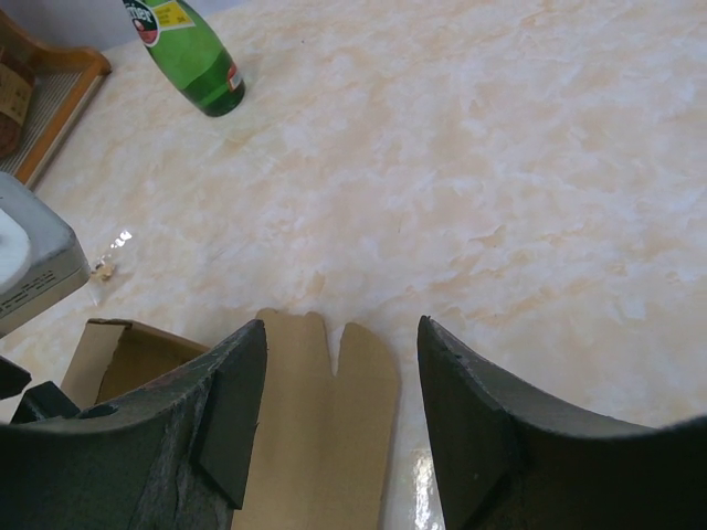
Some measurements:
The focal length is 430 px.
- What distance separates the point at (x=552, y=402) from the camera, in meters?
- 0.081 meters
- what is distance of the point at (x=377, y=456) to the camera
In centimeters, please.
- 28.2 centimeters
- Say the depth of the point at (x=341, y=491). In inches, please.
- 11.0 inches
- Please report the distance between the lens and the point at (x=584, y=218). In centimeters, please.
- 30.1 centimeters
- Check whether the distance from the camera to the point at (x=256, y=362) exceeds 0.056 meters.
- yep
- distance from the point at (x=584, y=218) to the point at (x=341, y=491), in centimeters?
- 24.9 centimeters
